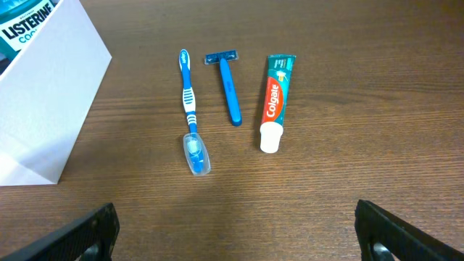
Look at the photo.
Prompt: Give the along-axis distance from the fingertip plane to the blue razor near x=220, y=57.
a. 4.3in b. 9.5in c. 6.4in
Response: b. 9.5in

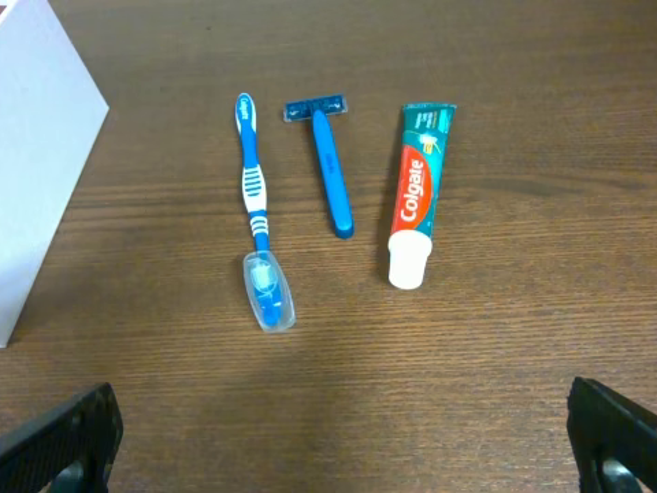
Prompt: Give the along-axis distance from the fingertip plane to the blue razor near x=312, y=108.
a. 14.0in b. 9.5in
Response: b. 9.5in

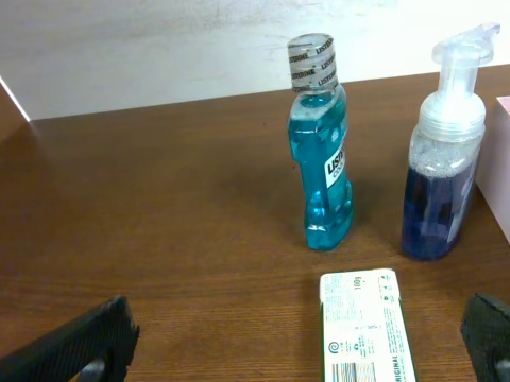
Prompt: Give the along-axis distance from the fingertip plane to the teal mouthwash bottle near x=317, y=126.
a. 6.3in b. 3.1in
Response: a. 6.3in

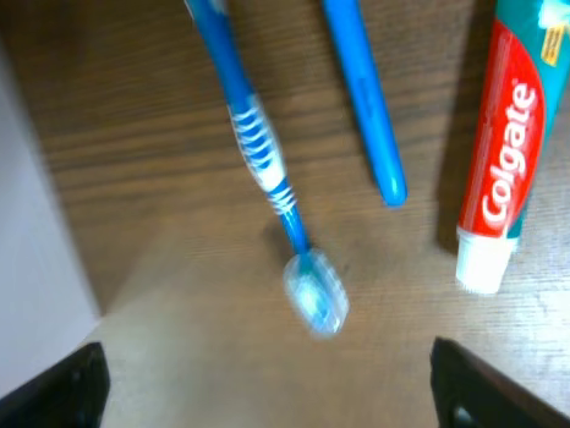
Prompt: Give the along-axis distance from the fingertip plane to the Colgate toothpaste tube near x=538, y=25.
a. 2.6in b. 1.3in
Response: a. 2.6in

